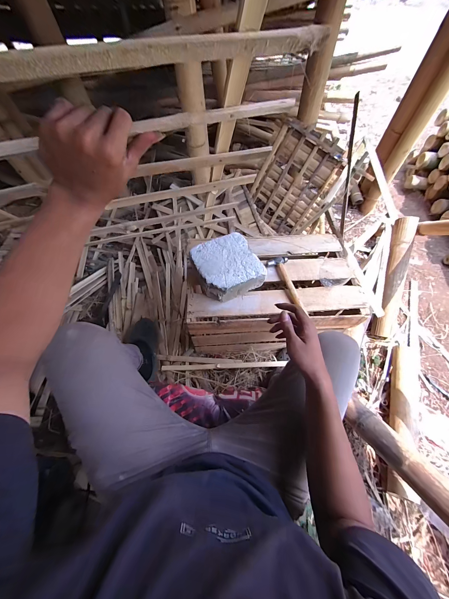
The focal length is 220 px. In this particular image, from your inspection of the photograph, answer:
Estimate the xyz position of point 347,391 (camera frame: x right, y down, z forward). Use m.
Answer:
(0.264, 0.197, 0.468)

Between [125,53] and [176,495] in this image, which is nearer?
[125,53]

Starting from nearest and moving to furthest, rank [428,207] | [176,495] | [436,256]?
[176,495], [436,256], [428,207]

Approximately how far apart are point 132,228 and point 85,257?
81.2 centimetres

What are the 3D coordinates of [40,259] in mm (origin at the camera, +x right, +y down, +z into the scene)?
(-217, -46, 257)

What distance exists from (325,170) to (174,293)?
96.2 cm

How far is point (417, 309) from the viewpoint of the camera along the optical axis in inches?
42.31

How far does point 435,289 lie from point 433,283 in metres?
0.039

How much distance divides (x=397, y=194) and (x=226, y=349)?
1.565 metres

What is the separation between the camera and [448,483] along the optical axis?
0.541 meters

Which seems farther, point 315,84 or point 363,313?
point 315,84

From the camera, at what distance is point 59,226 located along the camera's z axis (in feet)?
0.854

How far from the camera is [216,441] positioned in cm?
47.8

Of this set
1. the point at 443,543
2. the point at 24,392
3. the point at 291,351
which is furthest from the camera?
the point at 443,543

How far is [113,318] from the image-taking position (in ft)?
3.288

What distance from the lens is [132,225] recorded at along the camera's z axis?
0.513 metres

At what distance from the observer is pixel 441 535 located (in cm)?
66.2

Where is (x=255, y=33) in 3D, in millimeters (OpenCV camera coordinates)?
(28, -241, 199)

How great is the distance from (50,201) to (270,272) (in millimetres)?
636

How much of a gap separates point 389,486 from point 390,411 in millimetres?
239

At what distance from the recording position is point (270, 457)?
0.448 m

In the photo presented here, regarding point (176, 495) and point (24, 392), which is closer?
point (24, 392)

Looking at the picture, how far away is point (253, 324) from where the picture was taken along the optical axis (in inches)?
28.42
